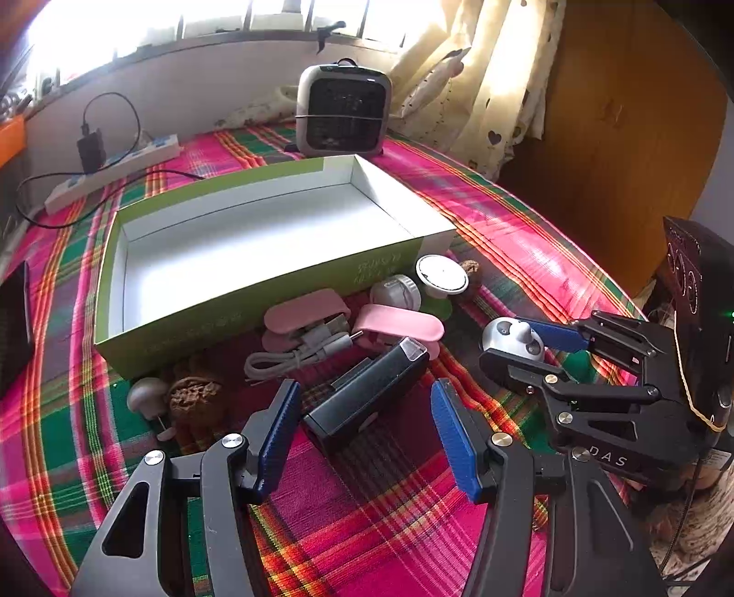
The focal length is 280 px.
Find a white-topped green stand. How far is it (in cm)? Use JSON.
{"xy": [440, 276], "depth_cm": 16.2}
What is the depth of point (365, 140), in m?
0.314
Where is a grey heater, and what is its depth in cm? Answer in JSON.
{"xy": [344, 115], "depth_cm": 28.5}
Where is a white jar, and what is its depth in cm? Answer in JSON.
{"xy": [397, 292], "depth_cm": 15.7}
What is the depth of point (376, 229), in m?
0.233
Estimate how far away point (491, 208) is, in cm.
32.5
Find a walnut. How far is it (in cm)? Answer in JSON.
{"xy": [195, 400], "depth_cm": 10.0}
